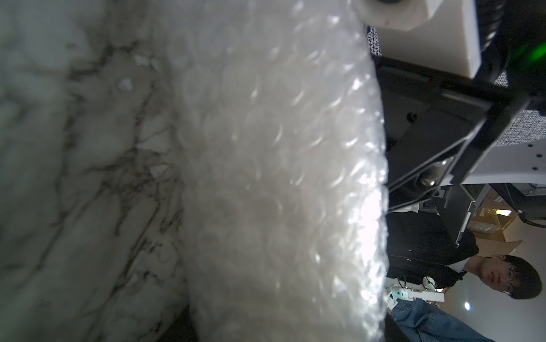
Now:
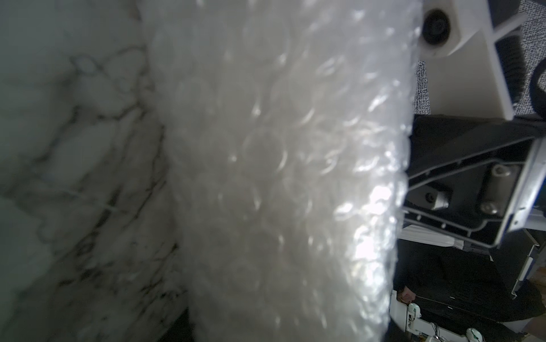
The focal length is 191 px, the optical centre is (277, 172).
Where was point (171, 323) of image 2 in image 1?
on the gripper
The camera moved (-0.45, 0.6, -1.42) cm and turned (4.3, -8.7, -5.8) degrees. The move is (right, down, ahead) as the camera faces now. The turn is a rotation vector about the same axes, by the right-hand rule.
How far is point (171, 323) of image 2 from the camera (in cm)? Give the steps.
Same point in image 1: it moves with the camera, so can't triangulate
Estimated depth ~ 7.7 cm
